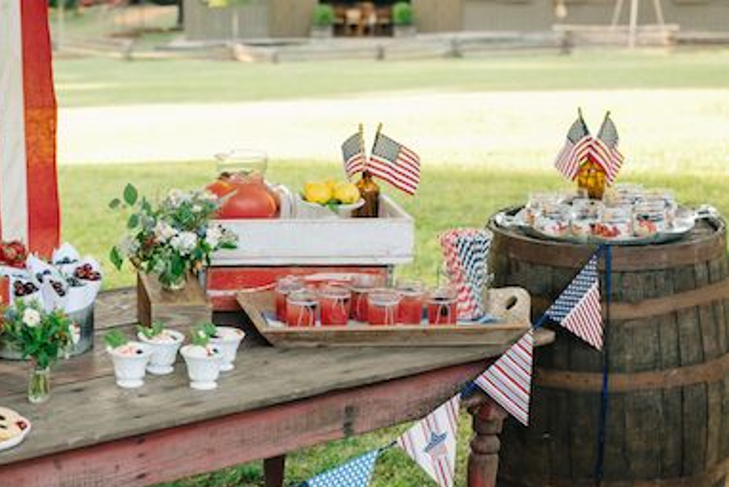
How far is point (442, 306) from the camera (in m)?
4.074
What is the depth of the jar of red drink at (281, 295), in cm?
408.6
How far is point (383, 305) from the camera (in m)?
4.043
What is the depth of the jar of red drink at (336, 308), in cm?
402.7
